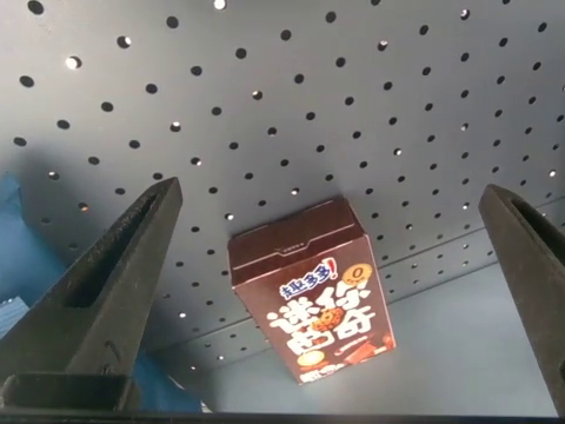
> Range to point x=338, y=147?
1. 24.7 cm
2. 39.2 cm
1
> Say the depth of point x=431, y=356.
1. 32.5 cm
2. 54.4 cm
3. 19.4 cm
1
> In terms of distance to the camera, which is greater: point x=146, y=94 or point x=217, y=205?
1. point x=217, y=205
2. point x=146, y=94
1
> how far away is point x=87, y=262 from the camera in this shot
1. 2.5 cm
2. 9.0 cm
3. 1.3 cm
4. 4.7 cm
2
> Which is farther out, point x=215, y=116 or point x=453, y=183?
1. point x=453, y=183
2. point x=215, y=116
1
